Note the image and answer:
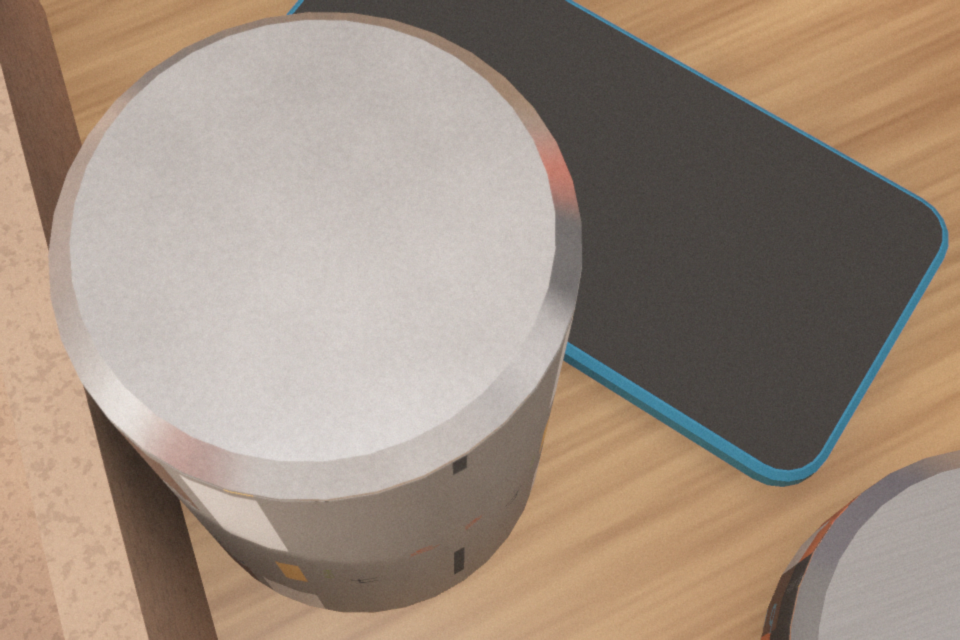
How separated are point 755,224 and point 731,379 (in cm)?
3.7

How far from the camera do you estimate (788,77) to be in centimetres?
31.5

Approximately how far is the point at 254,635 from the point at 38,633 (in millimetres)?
43

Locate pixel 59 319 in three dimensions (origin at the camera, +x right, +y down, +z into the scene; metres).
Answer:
(-0.057, 0.000, 0.176)

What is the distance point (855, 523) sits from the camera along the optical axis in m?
0.242

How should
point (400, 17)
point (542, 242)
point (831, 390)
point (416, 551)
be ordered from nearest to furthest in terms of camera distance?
point (542, 242) → point (416, 551) → point (831, 390) → point (400, 17)

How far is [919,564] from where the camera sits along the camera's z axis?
0.782ft

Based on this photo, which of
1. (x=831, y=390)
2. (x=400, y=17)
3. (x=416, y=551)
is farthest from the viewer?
(x=400, y=17)

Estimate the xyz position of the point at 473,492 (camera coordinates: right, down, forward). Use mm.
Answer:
(-1, 26, 197)

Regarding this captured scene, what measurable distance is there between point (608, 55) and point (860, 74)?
62mm

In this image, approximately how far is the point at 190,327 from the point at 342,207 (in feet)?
0.086

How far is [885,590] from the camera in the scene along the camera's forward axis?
0.776 feet

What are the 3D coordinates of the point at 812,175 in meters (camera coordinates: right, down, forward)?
(0.075, -0.033, 0.296)

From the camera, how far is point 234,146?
0.598 ft

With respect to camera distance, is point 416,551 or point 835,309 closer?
point 416,551

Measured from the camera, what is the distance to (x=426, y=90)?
0.610 feet

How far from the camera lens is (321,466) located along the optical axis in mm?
167

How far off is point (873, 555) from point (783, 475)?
36mm

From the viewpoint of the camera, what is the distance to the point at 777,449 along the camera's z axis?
0.897 feet

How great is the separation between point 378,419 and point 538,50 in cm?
16.0

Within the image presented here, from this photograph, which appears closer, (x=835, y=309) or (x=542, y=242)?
(x=542, y=242)

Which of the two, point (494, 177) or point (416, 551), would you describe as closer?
point (494, 177)

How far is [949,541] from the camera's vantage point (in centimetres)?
24.0
